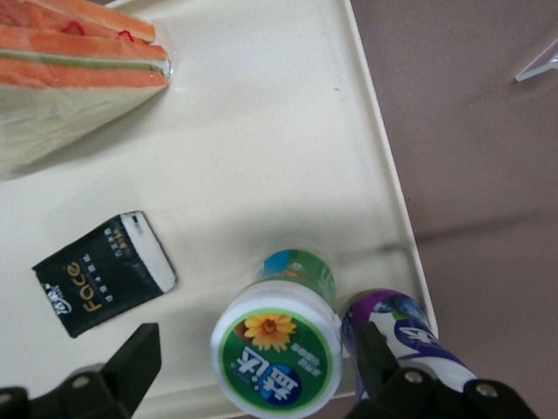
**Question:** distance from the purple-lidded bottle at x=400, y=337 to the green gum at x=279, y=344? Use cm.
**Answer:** 5.5 cm.

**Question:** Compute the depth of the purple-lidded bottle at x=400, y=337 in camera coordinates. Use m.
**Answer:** 0.149 m.

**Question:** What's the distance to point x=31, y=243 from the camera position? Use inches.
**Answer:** 9.3 in.

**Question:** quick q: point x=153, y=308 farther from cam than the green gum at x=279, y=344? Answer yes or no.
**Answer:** Yes.

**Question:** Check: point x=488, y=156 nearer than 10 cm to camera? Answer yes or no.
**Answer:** No.

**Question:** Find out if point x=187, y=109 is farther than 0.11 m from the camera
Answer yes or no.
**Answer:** Yes.

